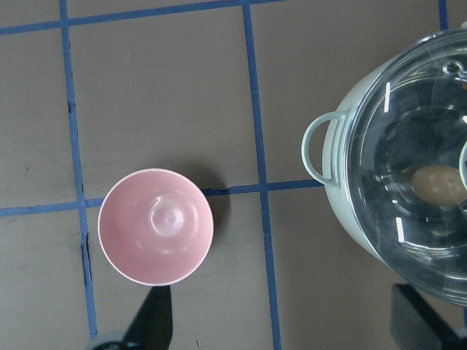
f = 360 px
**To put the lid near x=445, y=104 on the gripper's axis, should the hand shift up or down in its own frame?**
up

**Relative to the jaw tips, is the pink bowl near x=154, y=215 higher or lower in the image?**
Higher

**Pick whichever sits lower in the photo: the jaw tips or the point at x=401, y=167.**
The jaw tips

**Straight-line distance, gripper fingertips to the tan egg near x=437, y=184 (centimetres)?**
27.8

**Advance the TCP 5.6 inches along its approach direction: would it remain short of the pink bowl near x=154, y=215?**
Yes

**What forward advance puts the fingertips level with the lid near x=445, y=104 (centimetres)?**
23.2

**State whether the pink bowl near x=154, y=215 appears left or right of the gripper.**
left

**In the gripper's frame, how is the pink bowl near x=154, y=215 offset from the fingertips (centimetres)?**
left by 13.6, then down by 3.9, then forward by 29.6

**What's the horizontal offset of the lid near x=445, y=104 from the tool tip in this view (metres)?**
right by 0.194

